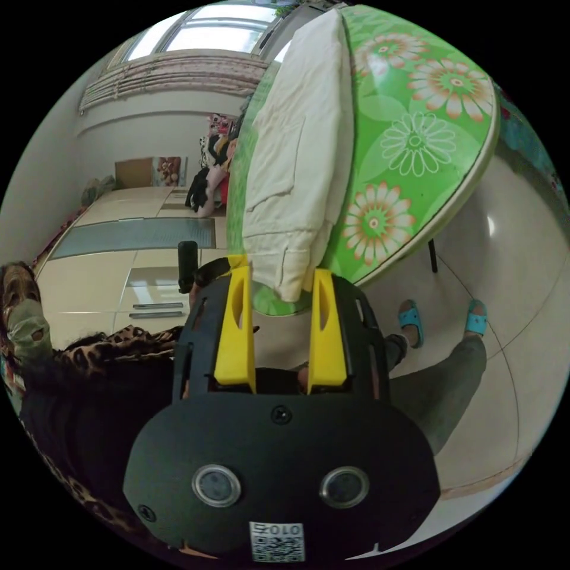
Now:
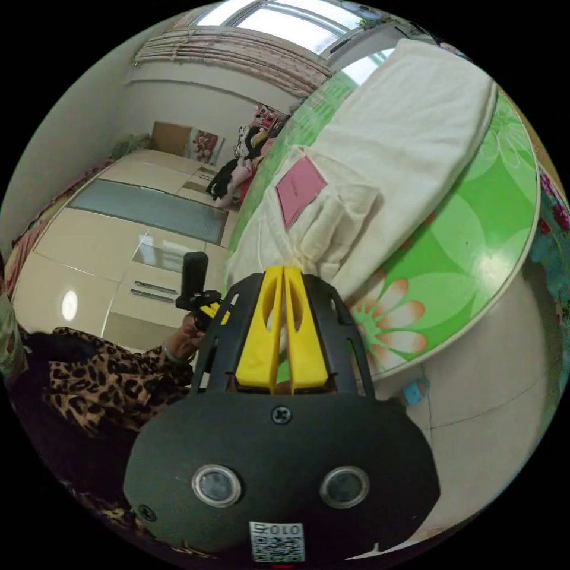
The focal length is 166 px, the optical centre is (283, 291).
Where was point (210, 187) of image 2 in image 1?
[188, 200]
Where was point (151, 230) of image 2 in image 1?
[140, 253]
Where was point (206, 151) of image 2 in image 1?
[173, 175]
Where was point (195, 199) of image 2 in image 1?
[177, 216]
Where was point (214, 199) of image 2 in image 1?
[195, 211]
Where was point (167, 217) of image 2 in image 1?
[153, 238]
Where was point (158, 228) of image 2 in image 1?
[147, 250]
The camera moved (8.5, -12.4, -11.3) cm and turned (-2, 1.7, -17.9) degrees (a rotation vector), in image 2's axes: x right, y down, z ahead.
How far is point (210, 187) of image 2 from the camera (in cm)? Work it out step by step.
Match in image 1: (188, 200)
Lens distortion: too large to triangulate
Depth ≈ 131.4 cm
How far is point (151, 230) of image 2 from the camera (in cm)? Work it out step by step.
Match in image 1: (140, 253)
Lens distortion: too large to triangulate
Depth ≈ 89.6 cm
